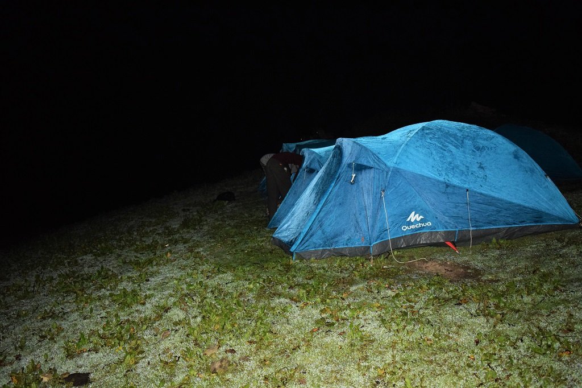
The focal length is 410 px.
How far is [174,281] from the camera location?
26.1 feet

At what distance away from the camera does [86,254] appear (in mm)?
10844

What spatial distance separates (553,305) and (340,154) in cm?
443

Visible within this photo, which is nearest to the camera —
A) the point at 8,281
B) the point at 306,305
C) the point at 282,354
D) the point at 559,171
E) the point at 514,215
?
the point at 282,354

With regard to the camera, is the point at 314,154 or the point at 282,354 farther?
the point at 314,154

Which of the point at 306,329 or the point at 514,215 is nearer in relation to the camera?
the point at 306,329

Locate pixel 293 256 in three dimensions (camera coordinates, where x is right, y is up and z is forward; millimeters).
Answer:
(50, -1216, 7910)

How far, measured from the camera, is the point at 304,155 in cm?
1064

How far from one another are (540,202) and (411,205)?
259 centimetres

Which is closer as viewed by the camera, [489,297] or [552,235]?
[489,297]

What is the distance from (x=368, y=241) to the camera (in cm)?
757

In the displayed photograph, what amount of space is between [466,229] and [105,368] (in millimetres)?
6347

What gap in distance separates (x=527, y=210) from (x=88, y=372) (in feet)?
25.6

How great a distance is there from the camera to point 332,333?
17.8ft

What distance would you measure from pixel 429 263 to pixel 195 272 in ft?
14.9

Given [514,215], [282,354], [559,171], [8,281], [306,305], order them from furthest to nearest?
[559,171], [8,281], [514,215], [306,305], [282,354]

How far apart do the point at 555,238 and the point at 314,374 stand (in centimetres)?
584

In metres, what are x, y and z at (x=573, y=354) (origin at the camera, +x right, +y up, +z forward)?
(3.08, -1.75, 4.46)

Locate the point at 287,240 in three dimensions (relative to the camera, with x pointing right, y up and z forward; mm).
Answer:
(-63, -946, 8242)

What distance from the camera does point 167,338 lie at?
5.82m

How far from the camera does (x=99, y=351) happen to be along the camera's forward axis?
572 cm

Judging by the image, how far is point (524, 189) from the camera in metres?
7.92

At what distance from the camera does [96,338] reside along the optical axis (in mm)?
6035
